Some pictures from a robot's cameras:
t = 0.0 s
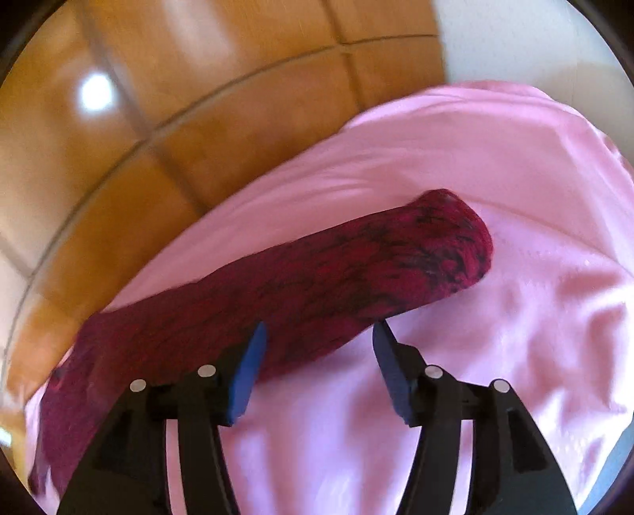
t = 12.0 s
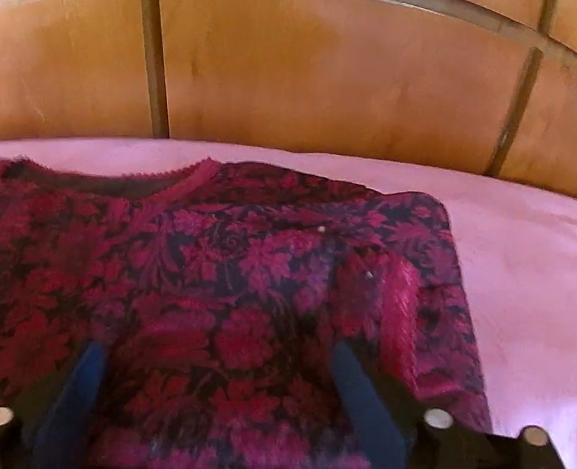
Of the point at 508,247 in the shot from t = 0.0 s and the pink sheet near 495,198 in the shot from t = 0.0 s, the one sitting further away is the pink sheet near 495,198 in the shot from t = 0.0 s.
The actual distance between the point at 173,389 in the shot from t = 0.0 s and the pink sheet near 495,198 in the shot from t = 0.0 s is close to 28 cm.
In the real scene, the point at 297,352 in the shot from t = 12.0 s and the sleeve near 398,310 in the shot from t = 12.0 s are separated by 4 cm, point to point.
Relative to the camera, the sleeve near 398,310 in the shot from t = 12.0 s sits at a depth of 14 cm.
